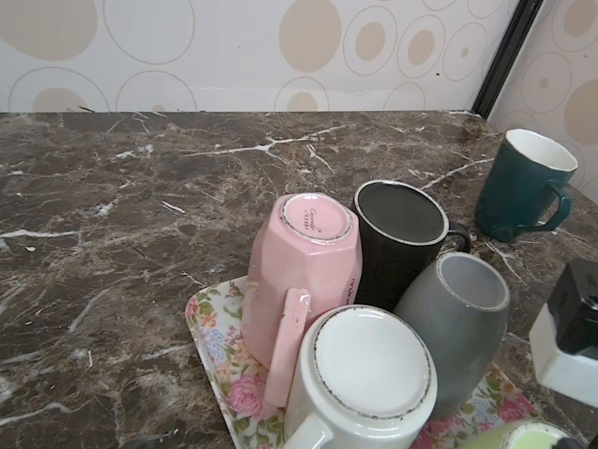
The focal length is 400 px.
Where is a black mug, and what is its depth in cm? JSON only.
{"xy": [404, 221], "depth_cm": 31.0}
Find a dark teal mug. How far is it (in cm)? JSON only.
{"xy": [533, 165], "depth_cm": 42.5}
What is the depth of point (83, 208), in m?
0.371
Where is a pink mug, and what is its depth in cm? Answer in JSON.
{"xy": [305, 263], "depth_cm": 24.2}
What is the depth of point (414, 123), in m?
0.708
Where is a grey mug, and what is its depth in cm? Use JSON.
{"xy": [455, 302], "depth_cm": 25.5}
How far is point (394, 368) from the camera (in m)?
0.228
